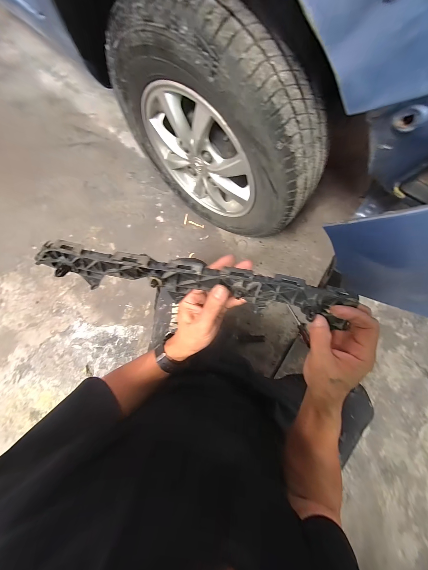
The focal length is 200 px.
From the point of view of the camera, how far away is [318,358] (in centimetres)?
24.5

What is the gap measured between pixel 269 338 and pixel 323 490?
506 millimetres

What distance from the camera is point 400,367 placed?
80.8 centimetres

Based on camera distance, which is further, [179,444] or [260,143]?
[179,444]

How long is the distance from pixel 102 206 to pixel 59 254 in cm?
74.3

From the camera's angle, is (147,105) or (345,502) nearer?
(147,105)

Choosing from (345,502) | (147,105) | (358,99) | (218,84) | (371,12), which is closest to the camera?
(371,12)

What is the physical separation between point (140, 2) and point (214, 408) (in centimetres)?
73.5

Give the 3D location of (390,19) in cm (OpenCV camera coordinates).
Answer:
(14.9, -22.4, 17.0)

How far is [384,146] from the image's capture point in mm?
276

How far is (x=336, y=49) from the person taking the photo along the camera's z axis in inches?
7.90

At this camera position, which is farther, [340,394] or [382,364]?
[382,364]

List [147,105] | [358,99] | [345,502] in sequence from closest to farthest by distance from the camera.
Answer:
1. [358,99]
2. [147,105]
3. [345,502]

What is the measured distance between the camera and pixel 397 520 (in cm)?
71.9

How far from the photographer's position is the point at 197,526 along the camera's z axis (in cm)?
34.0

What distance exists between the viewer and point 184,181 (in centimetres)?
72.5

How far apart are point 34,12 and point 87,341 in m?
0.91

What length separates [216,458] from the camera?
0.41 metres

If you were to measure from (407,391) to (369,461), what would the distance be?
0.30m

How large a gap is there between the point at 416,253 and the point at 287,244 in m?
0.53

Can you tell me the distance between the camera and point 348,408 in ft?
1.58

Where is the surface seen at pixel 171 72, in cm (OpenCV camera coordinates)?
(-7.8, -38.6, 36.5)

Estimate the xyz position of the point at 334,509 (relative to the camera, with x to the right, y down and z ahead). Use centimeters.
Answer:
(17.9, 33.4, 30.0)
